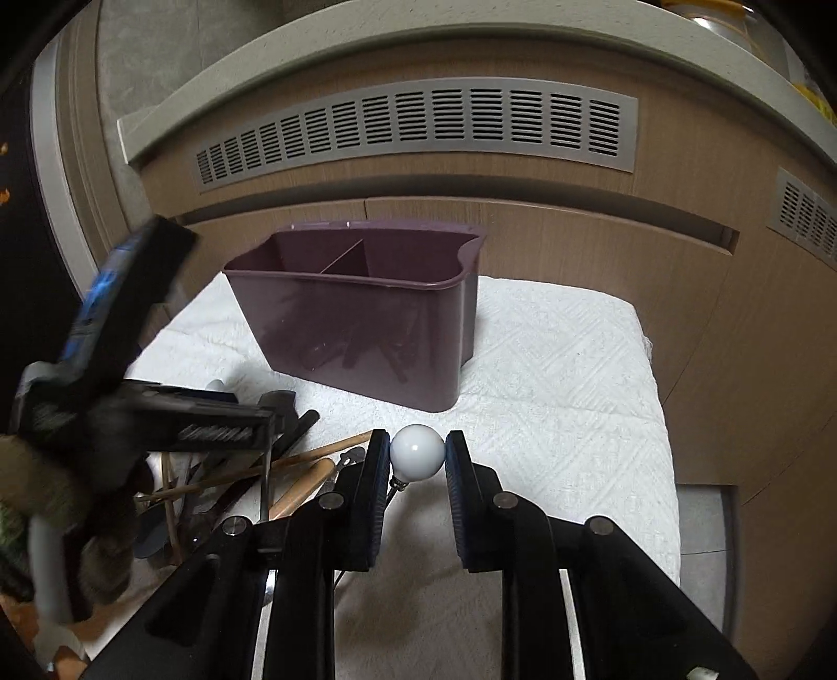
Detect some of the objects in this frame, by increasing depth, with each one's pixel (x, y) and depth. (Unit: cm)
1. purple plastic bin: [384, 310]; 17.4 cm
2. wooden stick: [314, 478]; 19.0 cm
3. wooden stick: [313, 455]; 20.3 cm

